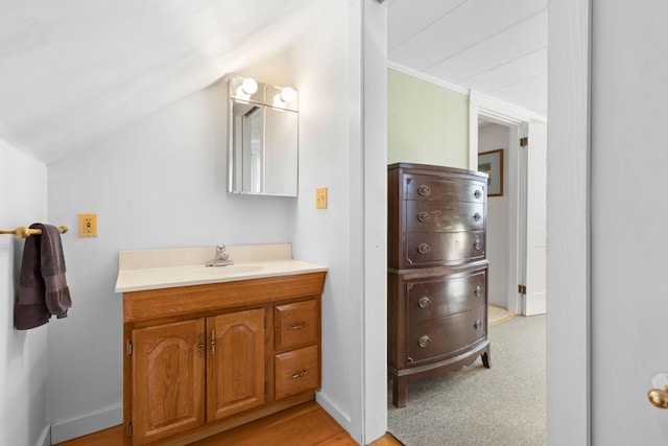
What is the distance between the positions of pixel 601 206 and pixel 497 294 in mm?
3591

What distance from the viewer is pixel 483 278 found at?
225 centimetres

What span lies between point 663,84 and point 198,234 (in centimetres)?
209

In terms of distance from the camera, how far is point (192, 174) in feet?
6.51

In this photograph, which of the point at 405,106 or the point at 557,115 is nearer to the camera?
the point at 557,115

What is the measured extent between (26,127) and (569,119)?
5.25ft

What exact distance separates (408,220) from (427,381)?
118cm

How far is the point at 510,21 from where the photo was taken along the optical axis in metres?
1.94

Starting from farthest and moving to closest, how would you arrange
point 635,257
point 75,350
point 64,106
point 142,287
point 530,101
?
point 530,101 > point 75,350 > point 142,287 > point 64,106 > point 635,257

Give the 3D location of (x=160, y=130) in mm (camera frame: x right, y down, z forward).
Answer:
(-1045, -559, 1876)

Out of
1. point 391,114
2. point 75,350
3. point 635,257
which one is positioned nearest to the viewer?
point 635,257

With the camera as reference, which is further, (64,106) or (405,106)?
(405,106)

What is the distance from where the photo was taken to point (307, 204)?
206cm

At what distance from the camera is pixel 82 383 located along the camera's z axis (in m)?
1.68

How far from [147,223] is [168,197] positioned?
189 millimetres

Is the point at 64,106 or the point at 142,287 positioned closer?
the point at 64,106

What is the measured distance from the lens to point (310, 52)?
6.61 feet

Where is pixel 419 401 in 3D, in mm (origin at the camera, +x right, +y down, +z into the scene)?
(531, 1115, 1948)

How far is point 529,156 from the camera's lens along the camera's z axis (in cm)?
355

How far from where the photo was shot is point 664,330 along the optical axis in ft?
2.06

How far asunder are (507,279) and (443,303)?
7.39 ft

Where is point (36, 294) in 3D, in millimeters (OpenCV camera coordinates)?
(-1134, 270, 1187)

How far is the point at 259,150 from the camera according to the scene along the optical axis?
6.88 feet
